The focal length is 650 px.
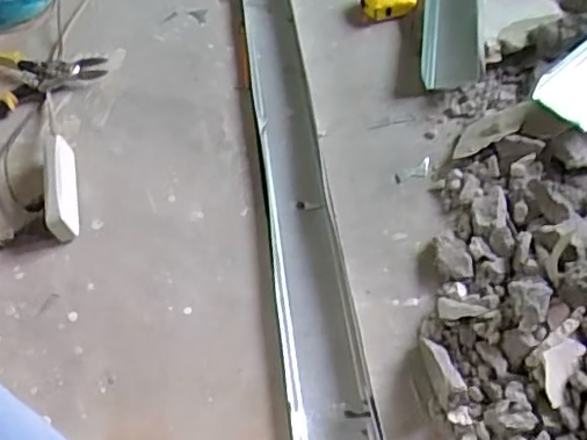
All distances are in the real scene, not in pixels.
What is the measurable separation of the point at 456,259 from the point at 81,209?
1.433 feet

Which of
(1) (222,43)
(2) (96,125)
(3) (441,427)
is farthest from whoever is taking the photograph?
(1) (222,43)

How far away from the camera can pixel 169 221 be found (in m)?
0.755

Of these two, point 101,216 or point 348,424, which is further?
point 101,216

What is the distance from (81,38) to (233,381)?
0.699 m

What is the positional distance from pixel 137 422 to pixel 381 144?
0.436 meters

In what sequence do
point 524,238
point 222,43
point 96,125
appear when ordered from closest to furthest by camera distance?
point 524,238 → point 96,125 → point 222,43

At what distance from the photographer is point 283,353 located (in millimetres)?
647

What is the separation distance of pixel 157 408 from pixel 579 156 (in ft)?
1.751

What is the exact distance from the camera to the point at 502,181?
29.12 inches

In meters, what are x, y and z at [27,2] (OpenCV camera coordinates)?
(-0.426, -0.347, 1.019)

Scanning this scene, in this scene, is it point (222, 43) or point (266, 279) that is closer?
point (266, 279)

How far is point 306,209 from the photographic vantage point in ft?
2.538

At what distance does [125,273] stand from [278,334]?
0.186 metres

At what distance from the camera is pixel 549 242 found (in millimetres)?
669

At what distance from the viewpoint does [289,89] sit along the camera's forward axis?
3.004 feet

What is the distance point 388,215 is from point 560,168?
201mm

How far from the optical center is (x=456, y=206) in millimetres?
741

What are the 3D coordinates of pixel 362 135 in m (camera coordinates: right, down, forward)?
(0.087, -0.107, 0.825)

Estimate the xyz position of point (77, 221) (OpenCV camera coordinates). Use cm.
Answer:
(-25.5, 0.1, 76.0)

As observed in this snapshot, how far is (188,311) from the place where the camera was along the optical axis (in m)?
0.681

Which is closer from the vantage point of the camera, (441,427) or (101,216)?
(441,427)

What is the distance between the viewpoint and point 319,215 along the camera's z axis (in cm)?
77.0
